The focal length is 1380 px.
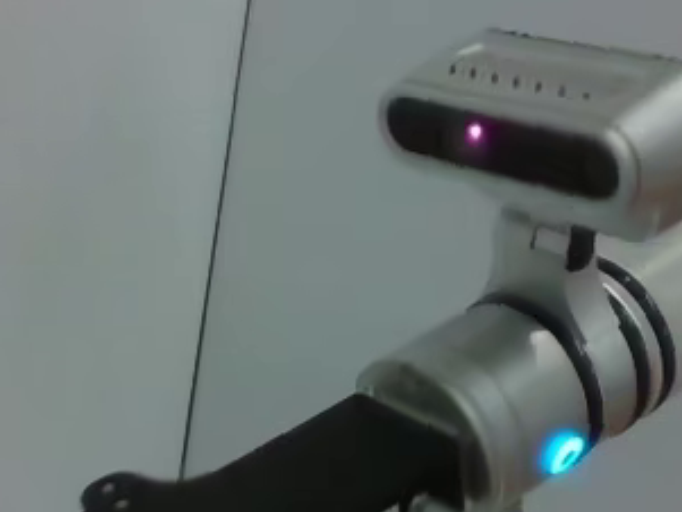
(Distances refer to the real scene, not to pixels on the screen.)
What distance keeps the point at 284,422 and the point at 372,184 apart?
191 millimetres

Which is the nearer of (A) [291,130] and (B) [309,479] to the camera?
(B) [309,479]

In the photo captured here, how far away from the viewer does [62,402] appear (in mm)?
886

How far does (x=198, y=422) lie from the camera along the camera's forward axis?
3.468 feet

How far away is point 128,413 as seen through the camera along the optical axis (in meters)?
0.968

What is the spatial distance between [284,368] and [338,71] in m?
0.227

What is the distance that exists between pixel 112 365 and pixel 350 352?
187mm

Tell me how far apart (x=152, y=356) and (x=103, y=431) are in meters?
0.078

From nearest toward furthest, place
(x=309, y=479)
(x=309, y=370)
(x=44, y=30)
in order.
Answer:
(x=309, y=479), (x=44, y=30), (x=309, y=370)

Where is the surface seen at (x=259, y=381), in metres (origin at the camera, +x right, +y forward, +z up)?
(-0.062, 1.047, -0.096)

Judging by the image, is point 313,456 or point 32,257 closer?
point 313,456

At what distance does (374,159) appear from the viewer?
1037 millimetres

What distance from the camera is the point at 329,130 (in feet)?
3.439

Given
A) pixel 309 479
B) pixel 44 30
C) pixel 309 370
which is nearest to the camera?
pixel 309 479

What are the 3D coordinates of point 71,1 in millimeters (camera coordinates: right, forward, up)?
(-164, 846, 154)

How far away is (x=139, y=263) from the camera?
95.9 centimetres

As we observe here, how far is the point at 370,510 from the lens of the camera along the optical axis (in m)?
0.420

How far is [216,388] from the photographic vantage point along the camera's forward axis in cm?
105.6

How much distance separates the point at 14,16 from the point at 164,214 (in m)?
0.227

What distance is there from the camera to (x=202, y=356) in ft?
3.481

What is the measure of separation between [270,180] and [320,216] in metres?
0.049

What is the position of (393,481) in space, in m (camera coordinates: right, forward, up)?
(0.016, 0.426, -0.070)
